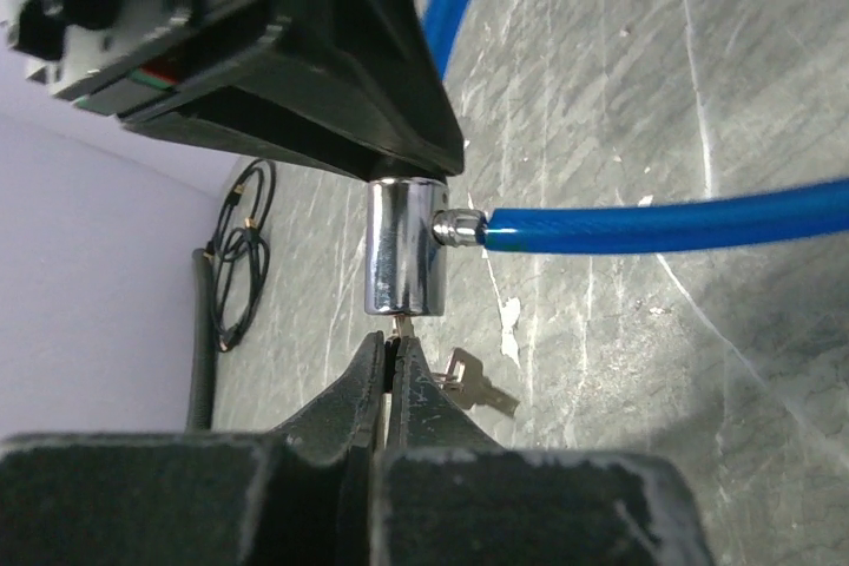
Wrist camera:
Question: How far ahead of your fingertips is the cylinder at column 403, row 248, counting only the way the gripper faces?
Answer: Around 17mm forward.

